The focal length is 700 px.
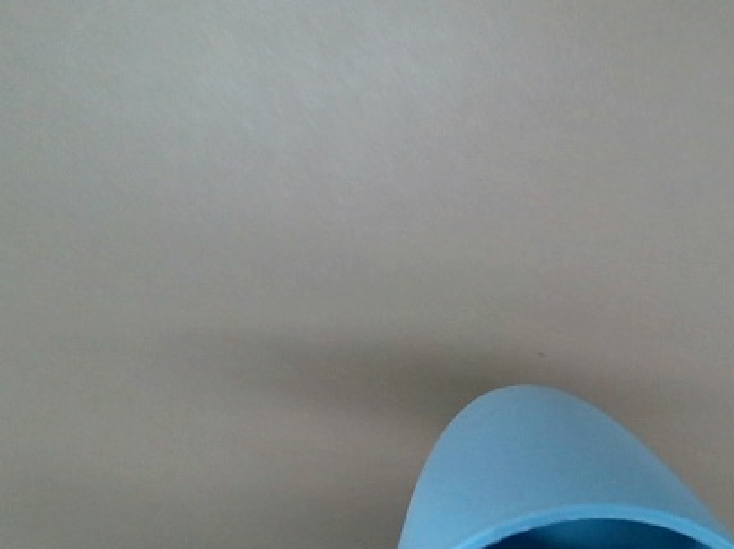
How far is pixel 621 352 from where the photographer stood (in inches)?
12.95

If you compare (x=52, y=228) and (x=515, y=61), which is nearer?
(x=515, y=61)

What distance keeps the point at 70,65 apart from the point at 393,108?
14.3 cm

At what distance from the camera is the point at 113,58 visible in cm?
32.5

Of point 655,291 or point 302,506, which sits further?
point 302,506

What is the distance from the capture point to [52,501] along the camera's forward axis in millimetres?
353

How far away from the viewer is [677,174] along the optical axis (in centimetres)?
31.7

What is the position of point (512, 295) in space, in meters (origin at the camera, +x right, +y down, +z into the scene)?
(0.070, 0.010, 0.328)

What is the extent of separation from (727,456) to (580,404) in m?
0.182

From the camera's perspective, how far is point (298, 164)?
326mm

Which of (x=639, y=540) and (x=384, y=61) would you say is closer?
(x=639, y=540)

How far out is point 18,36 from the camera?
0.326m

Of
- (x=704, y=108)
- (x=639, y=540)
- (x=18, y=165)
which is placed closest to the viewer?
(x=639, y=540)

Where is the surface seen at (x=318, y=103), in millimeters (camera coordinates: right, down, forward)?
(-21, -76, 322)

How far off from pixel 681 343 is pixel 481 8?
18.3 cm

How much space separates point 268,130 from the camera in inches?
12.79

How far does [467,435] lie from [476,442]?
10 millimetres

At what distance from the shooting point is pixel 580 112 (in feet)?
1.037

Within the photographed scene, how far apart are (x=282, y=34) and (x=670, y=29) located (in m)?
0.173

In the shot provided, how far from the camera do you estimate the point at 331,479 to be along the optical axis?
34.5 cm

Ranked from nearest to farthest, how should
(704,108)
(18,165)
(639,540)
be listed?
1. (639,540)
2. (704,108)
3. (18,165)

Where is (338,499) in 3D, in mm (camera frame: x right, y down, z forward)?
(-14, 114, 346)

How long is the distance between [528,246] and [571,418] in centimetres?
16.0
